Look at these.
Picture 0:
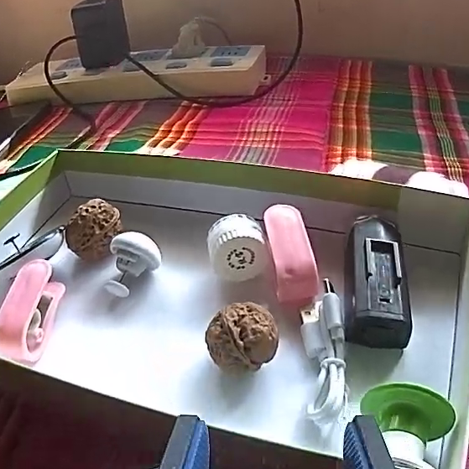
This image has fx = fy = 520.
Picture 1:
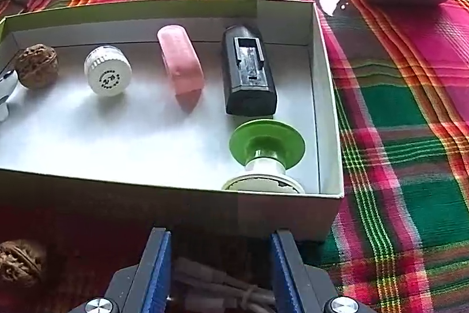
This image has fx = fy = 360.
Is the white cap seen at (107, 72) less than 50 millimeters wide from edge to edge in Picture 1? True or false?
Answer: true
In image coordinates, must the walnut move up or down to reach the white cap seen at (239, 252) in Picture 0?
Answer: up
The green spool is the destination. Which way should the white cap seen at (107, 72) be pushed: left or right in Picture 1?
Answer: right
